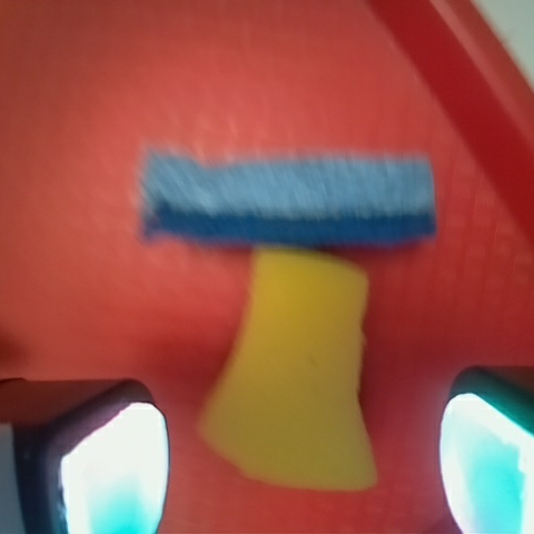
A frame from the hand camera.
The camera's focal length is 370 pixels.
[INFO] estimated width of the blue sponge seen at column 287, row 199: 1.8 cm.
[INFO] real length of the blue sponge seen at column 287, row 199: 6.2 cm.
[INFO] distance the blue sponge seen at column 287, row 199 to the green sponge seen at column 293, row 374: 3.8 cm.
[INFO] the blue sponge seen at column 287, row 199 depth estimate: 7.7 cm.
